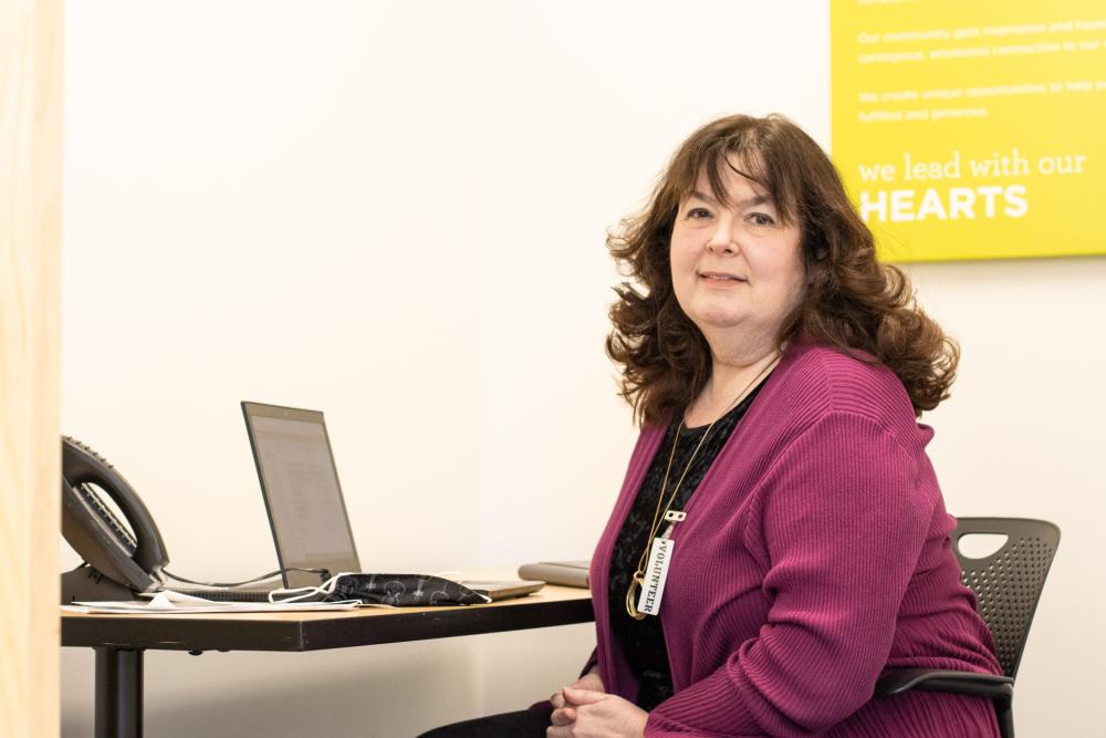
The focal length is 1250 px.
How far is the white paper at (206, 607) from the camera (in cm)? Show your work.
Edges: (70, 603), (360, 603)
Actual span ≈ 37.9 cm
Apparent span = 360 - 70 = 290 px
Depth = focal length × actual span / apparent span = 1250 × 37.9 / 290 = 163.4 cm
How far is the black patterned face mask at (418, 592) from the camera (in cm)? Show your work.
Edges: (328, 593), (490, 600)
Actual span ≈ 22.3 cm
Apparent span = √((490 - 328)² + (600 - 593)²) = 162 px
Depth = focal length × actual span / apparent span = 1250 × 22.3 / 162 = 172.1 cm
